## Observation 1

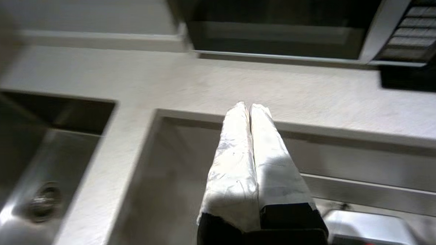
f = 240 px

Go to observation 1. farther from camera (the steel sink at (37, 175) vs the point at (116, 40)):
The steel sink at (37, 175).
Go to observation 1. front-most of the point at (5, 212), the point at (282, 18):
The point at (282, 18).
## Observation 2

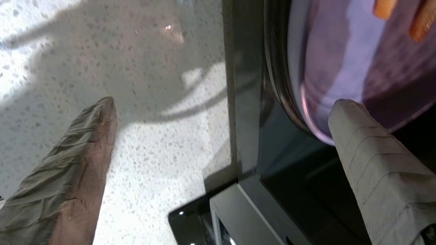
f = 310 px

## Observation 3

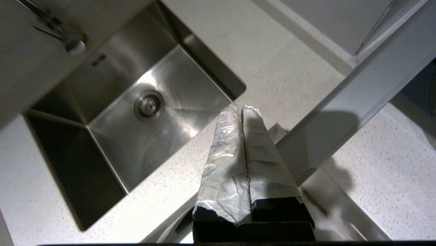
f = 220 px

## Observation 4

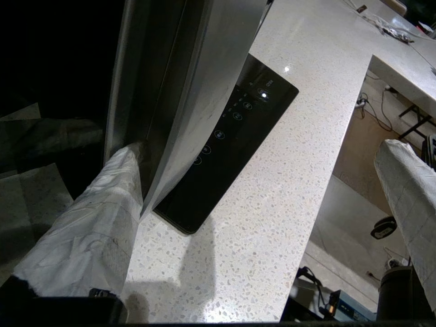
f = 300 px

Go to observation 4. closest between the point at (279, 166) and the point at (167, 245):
The point at (167, 245).
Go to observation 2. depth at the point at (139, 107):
21 cm.
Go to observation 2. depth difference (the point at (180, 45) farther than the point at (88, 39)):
3 cm.
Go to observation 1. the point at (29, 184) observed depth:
81 cm.
